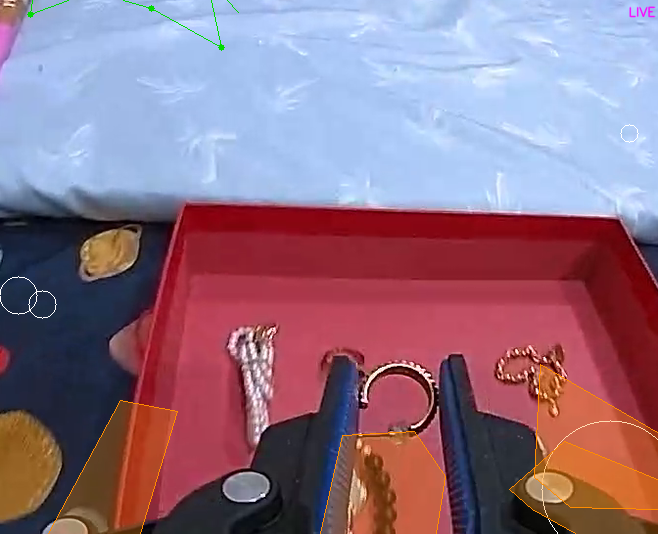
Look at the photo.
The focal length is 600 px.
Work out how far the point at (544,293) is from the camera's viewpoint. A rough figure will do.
330 mm

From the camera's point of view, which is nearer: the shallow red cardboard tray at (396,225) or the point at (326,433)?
The point at (326,433)

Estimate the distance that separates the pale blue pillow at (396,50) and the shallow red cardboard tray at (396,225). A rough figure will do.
232 mm

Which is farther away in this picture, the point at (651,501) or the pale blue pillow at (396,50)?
The pale blue pillow at (396,50)

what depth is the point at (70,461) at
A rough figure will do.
242 mm

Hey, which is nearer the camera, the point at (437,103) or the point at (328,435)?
The point at (328,435)

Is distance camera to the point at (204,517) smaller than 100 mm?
Yes

